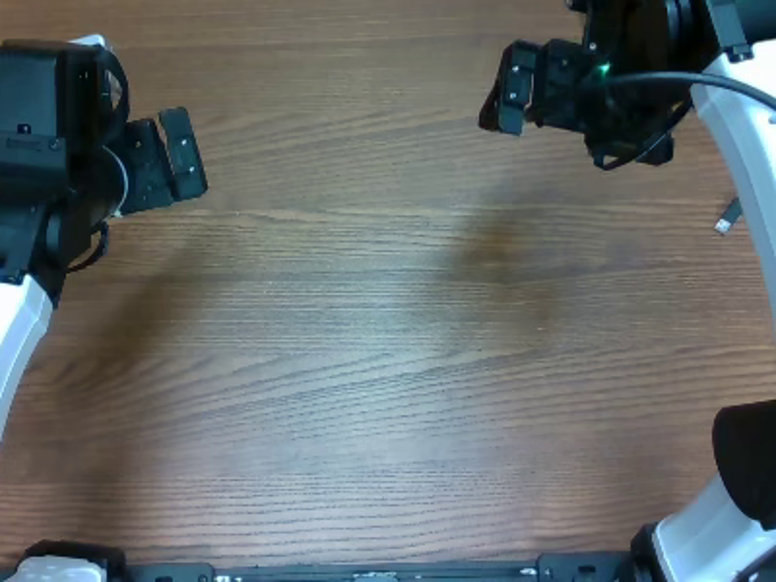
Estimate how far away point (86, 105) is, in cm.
54.3
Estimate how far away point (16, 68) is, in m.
0.510
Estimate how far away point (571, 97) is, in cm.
63.7
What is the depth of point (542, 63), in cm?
64.1
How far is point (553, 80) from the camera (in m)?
0.636
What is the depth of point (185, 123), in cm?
66.1
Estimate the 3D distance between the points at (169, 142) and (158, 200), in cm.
4.5
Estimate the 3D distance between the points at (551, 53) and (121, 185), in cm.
32.1
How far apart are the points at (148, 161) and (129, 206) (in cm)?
3.7
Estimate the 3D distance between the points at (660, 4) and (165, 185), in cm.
35.2
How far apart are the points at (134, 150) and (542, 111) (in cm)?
29.3
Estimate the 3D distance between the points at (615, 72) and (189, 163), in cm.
30.9
